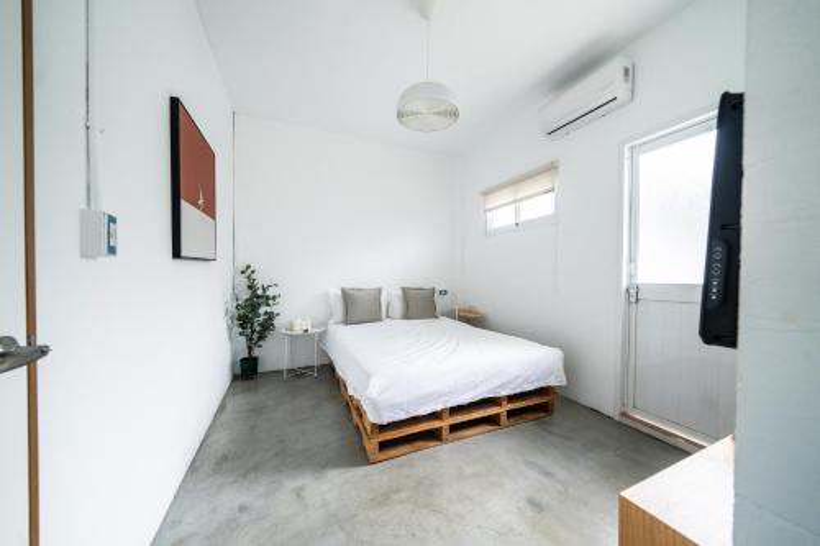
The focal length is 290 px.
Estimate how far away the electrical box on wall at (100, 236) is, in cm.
83.8
